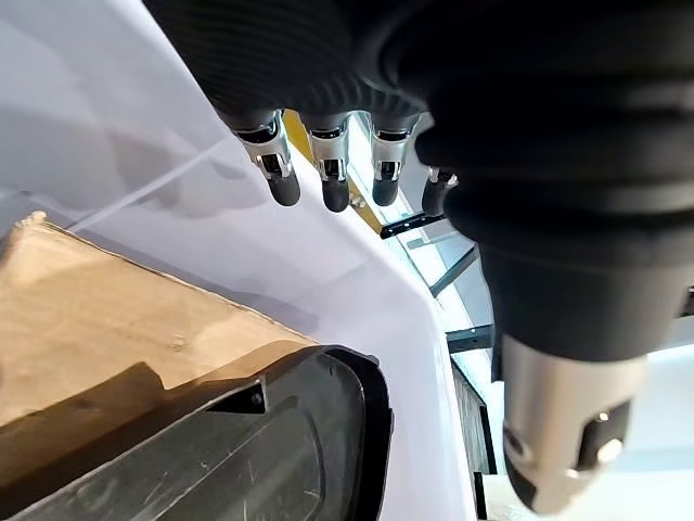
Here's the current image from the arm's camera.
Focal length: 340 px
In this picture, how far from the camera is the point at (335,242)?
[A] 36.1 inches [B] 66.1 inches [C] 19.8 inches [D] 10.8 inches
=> [D]
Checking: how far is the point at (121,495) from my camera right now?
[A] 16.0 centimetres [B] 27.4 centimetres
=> [A]
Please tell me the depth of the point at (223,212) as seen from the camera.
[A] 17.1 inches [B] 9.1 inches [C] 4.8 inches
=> [B]
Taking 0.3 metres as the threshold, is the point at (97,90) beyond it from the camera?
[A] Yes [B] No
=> [B]
